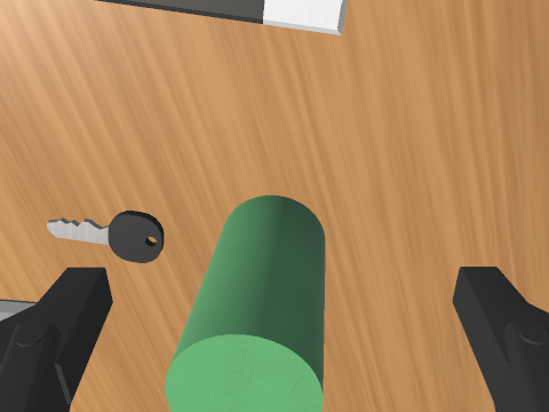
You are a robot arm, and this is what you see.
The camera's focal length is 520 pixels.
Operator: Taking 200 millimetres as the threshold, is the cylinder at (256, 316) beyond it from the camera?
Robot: No.
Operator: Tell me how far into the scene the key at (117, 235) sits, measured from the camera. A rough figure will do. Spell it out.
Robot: One hundred eighty-seven millimetres.
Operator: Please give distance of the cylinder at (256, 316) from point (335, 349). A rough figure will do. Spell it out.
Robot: Ninety-five millimetres.
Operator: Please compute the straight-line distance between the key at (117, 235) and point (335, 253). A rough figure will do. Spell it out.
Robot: Seventy-eight millimetres.
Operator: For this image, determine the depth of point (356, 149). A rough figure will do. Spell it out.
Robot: One hundred sixty-eight millimetres.
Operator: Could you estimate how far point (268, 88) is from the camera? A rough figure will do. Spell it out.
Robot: One hundred sixty-two millimetres.
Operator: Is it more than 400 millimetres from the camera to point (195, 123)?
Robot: No.
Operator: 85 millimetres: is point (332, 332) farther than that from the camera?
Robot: Yes.
